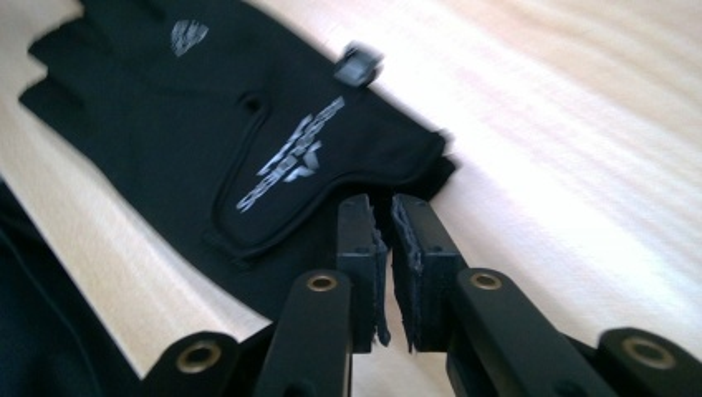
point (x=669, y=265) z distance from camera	130mm
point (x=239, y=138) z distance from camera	138mm
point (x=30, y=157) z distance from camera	178mm
